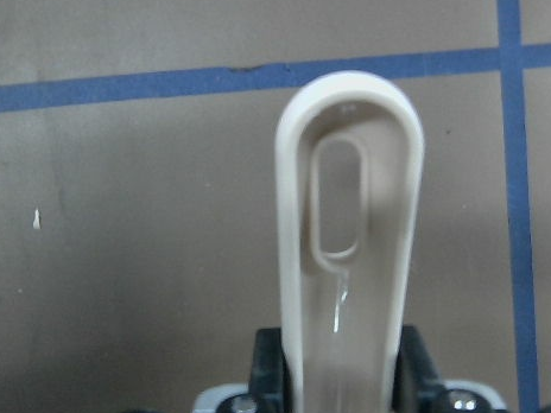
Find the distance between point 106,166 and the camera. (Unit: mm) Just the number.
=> 225
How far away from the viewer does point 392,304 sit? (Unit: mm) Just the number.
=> 140
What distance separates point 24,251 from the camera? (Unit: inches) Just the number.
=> 8.9
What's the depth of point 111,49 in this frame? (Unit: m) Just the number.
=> 0.222
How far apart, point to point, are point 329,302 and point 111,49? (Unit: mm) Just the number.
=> 138
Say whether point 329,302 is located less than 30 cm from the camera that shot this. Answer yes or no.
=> Yes.
